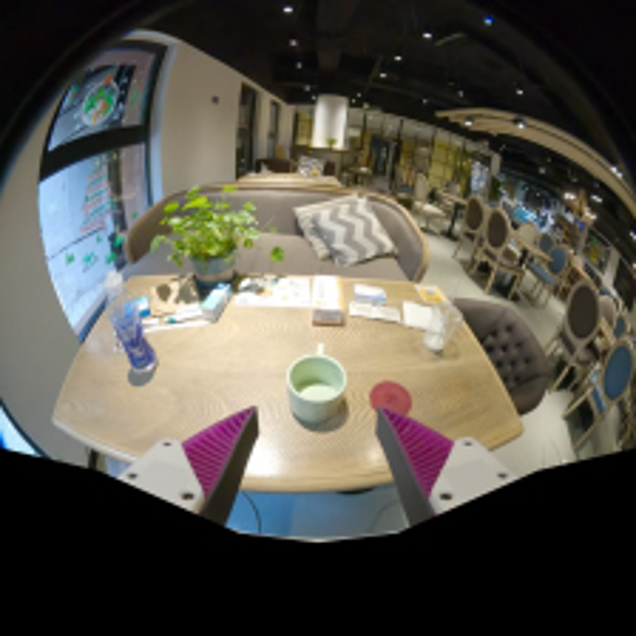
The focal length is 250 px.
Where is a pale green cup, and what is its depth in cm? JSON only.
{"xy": [316, 387], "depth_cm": 46.6}
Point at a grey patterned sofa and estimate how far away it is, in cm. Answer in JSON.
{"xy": [404, 231], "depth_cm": 139.6}
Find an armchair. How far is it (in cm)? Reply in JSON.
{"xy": [515, 342], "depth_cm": 79.4}
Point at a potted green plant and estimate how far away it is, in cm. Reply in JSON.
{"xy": [208, 234], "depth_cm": 57.2}
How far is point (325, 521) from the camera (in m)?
0.767
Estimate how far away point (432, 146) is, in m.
4.643
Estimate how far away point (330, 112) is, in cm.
372.7
